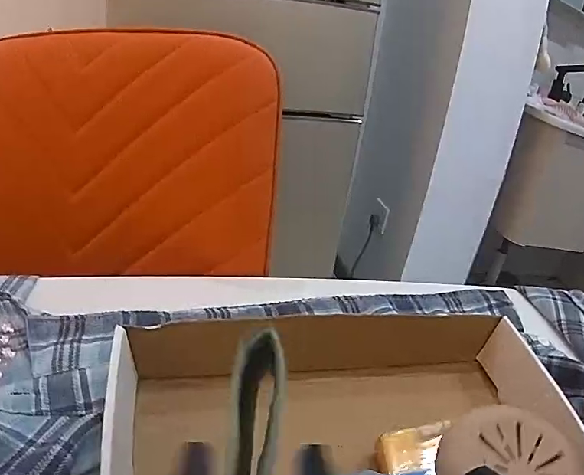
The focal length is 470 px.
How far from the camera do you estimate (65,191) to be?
1.286 ft

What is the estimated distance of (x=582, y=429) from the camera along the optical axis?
20.7 centimetres

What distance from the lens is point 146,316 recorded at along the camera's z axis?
292 mm

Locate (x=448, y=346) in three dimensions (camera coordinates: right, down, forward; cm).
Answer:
(10.2, 6.7, 28.6)

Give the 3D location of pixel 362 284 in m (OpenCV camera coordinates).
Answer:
(0.058, 0.038, 0.385)

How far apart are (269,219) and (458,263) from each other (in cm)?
108.9

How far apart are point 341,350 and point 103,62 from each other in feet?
1.01

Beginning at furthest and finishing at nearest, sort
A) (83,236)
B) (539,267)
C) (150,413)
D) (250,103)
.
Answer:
(539,267) > (83,236) > (250,103) > (150,413)

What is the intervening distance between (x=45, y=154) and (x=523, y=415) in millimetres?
416

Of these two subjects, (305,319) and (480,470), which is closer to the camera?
(480,470)

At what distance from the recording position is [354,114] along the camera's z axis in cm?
96.9

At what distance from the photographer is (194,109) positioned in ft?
1.19

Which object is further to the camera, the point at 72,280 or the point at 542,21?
the point at 542,21

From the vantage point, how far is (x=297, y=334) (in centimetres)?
25.6

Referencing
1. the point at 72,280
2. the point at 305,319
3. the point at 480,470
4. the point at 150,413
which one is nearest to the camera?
the point at 480,470

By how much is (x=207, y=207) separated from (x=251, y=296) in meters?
0.08

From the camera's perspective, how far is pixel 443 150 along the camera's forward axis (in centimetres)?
113.8

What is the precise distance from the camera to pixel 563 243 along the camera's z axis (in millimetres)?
1400

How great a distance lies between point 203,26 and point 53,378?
2.464ft

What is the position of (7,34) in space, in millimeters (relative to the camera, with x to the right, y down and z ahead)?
(-789, -643, 1101)

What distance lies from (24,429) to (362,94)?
90.0 centimetres

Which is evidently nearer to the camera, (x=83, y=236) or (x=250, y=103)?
(x=250, y=103)

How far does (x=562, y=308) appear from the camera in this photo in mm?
382
